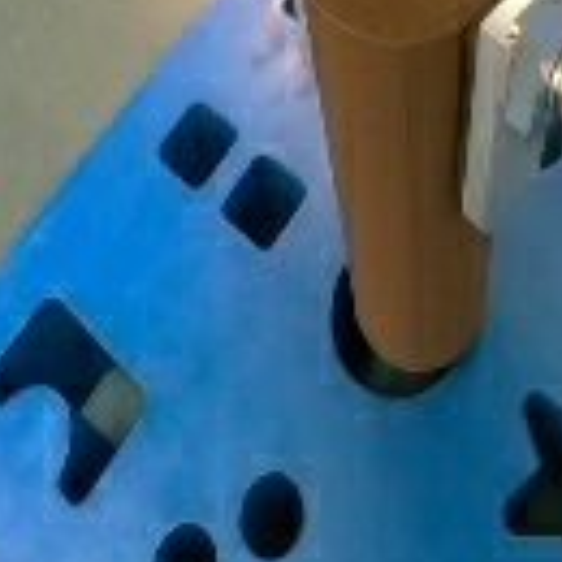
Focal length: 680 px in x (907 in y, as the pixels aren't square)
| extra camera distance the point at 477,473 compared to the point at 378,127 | 6.5cm |
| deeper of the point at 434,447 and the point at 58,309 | the point at 58,309 |
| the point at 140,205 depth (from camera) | 24.5cm |
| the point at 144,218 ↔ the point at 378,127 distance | 13.7cm |
